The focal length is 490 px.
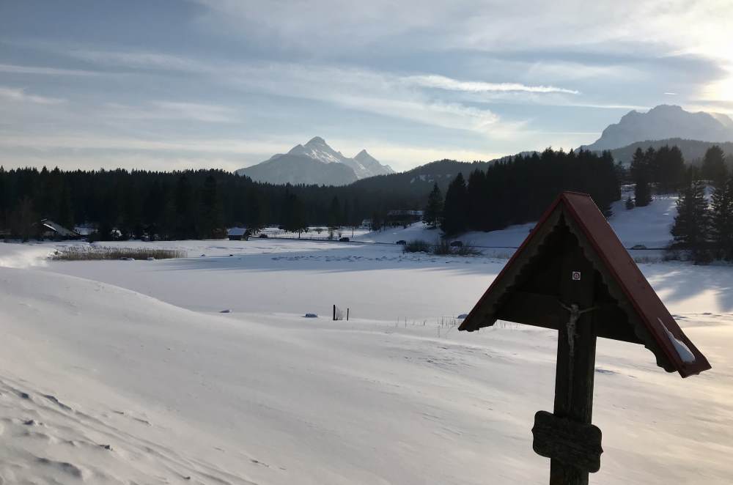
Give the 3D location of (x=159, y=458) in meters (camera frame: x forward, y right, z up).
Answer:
(5.49, -2.32, -2.42)

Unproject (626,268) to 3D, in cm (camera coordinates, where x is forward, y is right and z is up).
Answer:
(376, 199, -20)

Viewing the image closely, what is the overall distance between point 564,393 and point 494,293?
96cm

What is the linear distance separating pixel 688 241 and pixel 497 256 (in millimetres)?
23673

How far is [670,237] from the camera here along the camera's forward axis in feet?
235

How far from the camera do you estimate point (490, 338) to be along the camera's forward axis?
16.5m

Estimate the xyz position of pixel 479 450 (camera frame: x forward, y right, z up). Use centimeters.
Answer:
(728, 167, -309)

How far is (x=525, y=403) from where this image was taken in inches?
381

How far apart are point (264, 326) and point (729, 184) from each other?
69.5m

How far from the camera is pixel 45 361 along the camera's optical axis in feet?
28.8

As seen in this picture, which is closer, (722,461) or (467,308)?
(722,461)

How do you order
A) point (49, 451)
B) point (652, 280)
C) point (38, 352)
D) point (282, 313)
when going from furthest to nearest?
point (652, 280), point (282, 313), point (38, 352), point (49, 451)

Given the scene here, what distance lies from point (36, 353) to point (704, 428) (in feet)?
40.7

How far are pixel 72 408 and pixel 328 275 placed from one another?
34207 millimetres

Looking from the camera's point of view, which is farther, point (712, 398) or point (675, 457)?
point (712, 398)

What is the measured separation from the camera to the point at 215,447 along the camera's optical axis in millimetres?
6273

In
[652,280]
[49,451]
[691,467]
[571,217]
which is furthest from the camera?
[652,280]

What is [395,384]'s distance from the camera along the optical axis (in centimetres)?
1020

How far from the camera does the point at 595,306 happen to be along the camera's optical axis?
3820 mm

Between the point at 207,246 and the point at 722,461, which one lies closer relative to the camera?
the point at 722,461

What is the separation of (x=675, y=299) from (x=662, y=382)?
77.1 ft

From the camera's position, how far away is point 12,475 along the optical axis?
4516mm

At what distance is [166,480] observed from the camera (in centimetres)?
500
